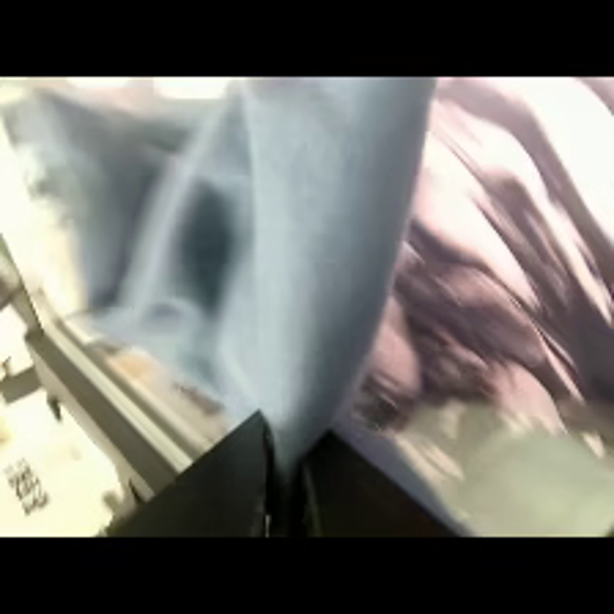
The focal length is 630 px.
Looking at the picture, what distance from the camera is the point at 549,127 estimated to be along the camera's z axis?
6.71 inches

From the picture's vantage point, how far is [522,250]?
20.0 cm

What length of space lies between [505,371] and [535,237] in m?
0.061

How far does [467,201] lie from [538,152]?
3.3 cm

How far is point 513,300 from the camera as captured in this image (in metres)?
0.214

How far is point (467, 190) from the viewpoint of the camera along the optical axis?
0.675 ft

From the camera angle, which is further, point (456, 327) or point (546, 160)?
point (456, 327)

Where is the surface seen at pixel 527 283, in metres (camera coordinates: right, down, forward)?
(0.085, -0.019, 0.206)

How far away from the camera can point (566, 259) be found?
0.619ft

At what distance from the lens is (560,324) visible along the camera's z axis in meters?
0.204

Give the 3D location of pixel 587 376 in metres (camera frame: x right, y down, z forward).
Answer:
(0.105, 0.012, 0.206)

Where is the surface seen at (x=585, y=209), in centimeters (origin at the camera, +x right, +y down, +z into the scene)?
(8.9, -3.7, 17.6)

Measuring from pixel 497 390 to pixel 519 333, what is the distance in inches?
1.31

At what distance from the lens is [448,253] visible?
228mm

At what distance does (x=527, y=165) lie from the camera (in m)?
0.183

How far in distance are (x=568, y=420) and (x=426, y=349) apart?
0.210ft

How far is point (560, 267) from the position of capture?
192 millimetres

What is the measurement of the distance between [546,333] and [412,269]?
58 mm
